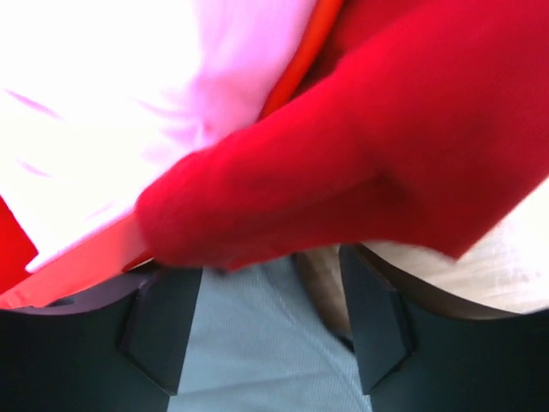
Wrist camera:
Prompt: How far off are the gripper fingertips from the grey cloth at column 262, row 354? Tell me briefly.
Response: Distance is 7.8 cm.

